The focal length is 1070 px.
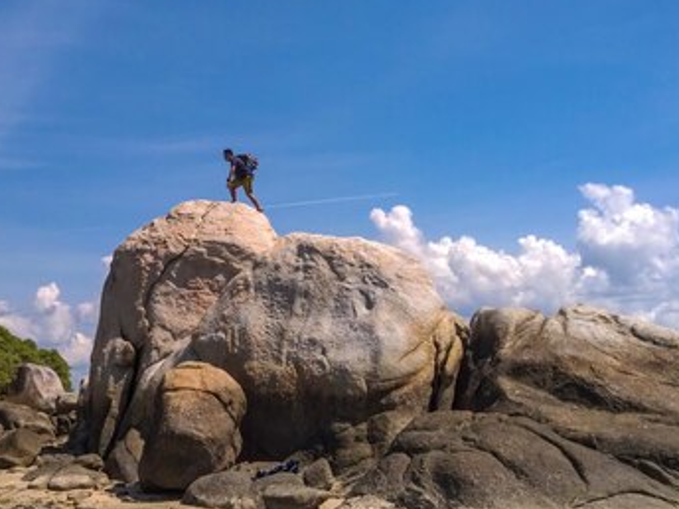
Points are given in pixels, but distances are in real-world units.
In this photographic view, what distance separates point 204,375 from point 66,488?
9.61 ft

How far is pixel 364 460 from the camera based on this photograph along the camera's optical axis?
16.4 metres

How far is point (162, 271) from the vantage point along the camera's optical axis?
2102cm

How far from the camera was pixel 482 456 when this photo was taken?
14167 millimetres

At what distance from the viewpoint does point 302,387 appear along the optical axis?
17504 mm

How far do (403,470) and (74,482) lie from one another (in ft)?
19.7

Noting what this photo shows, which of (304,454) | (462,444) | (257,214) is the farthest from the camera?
(257,214)

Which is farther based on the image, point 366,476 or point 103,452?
point 103,452

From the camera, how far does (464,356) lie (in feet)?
60.5

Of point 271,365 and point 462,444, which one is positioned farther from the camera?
point 271,365

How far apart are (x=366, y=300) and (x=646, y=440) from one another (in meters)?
5.11

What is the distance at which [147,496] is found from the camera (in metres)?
16.3

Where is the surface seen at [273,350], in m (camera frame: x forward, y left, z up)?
(17.82, 1.11, -1.60)

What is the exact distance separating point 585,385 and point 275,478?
4.78 m

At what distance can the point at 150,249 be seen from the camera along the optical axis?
21110 mm

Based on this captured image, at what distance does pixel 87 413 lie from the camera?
21.5m

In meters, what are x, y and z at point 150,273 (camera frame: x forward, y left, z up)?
(21.05, 3.75, -0.38)

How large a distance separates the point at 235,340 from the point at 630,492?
706cm

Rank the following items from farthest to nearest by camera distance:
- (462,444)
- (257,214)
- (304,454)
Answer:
(257,214)
(304,454)
(462,444)

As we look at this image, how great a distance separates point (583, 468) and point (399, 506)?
2426 millimetres

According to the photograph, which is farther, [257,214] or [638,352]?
[257,214]

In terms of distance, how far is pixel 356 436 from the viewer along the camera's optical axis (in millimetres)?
16839

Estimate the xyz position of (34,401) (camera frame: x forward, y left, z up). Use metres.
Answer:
(35.54, 10.35, -5.01)
